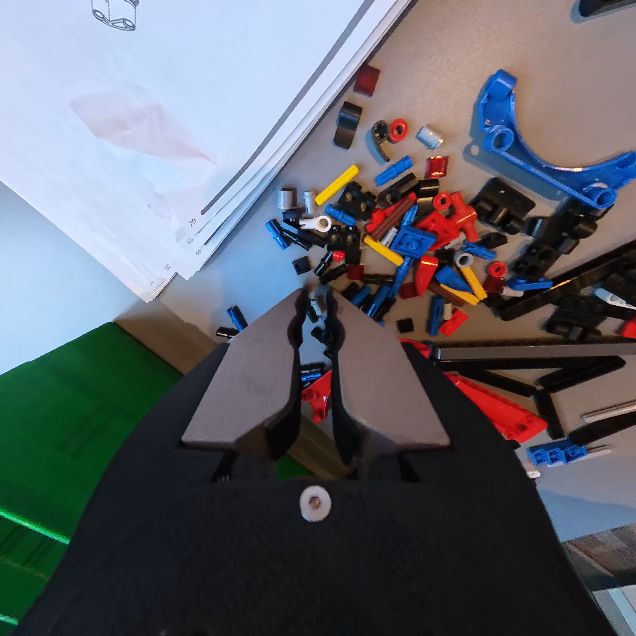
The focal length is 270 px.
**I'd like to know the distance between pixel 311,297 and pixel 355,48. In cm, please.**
Approximately 10.4 cm

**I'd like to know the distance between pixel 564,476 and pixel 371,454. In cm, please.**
Approximately 24.3 cm

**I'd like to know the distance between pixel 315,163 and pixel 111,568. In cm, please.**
Approximately 14.1 cm

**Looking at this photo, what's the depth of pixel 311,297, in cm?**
Approximately 15.6 cm

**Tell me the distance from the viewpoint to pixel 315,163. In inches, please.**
Approximately 4.8 in

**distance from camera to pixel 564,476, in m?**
Approximately 0.208 m

